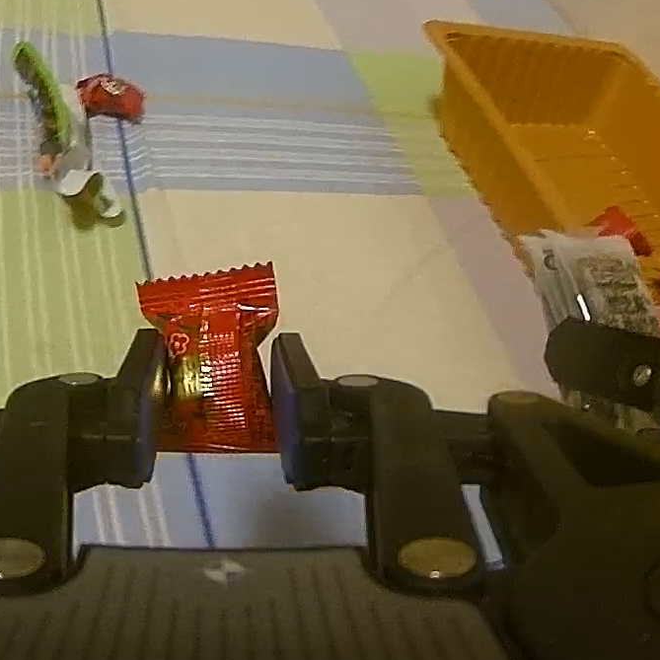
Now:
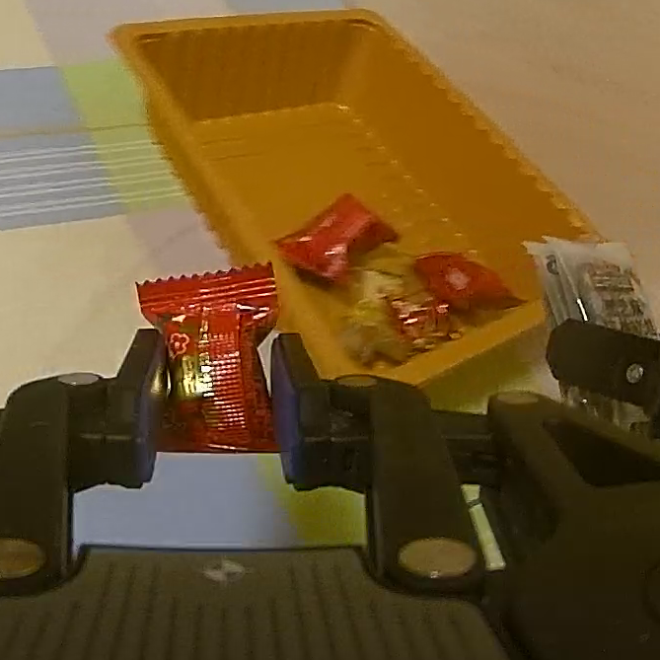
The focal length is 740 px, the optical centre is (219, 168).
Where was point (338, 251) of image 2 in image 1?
hidden
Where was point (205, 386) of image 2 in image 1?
moved
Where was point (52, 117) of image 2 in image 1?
[348, 97]
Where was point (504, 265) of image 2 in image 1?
out of view
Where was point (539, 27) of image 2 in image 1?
out of view
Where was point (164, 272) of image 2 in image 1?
[461, 253]
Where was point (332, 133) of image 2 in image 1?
[585, 153]
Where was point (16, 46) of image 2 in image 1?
[304, 26]
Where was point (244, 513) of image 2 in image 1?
hidden
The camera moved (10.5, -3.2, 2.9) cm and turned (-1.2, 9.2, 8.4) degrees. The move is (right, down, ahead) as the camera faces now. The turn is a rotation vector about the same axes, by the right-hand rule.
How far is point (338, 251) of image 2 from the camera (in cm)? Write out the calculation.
Match in image 1: hidden, so can't triangulate
Estimated depth ~ 38.9 cm
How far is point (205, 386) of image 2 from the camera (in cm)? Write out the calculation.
Match in image 1: it moved, so can't triangulate
Estimated depth ~ 14.7 cm
